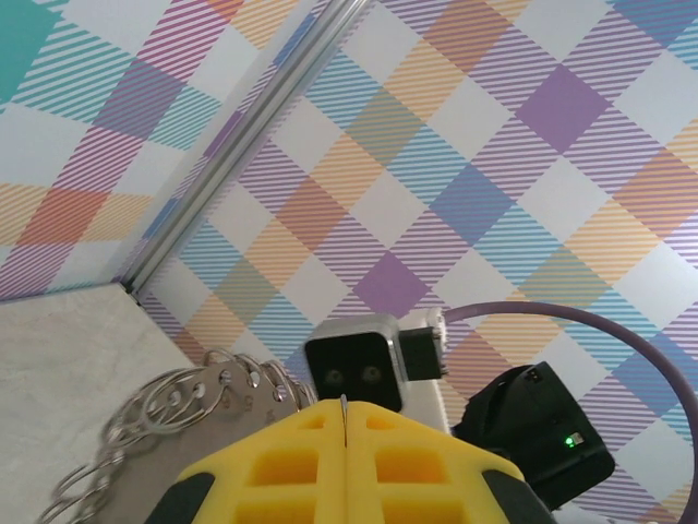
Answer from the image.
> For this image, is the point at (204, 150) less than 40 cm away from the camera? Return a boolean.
false
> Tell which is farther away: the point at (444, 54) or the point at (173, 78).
point at (444, 54)
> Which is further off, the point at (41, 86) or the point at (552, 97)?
point at (552, 97)
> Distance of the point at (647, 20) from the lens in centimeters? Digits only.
55.3
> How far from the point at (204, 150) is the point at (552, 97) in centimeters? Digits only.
51.3
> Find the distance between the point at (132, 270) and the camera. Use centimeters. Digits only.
74.5
